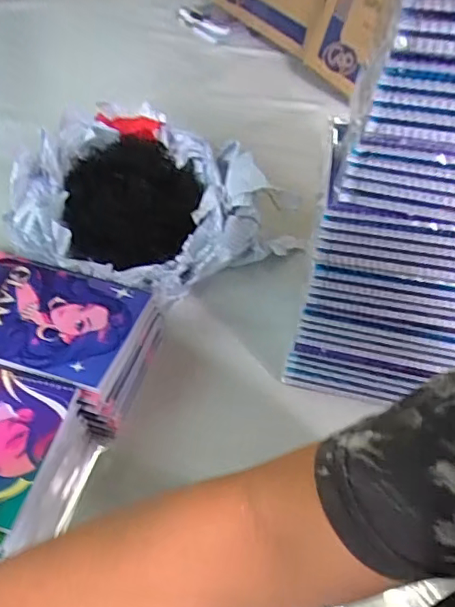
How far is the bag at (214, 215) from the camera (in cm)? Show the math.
Edge pixels: (23, 151), (300, 248)
Physical span ≈ 38.0 cm
Span in the image = √((300 - 23)² + (248 - 151)²) = 293 px
Focal length ≈ 550 px
Distance from the camera = focal length · physical span / span in the image = 550 · 38.0 / 293 = 71.3 cm
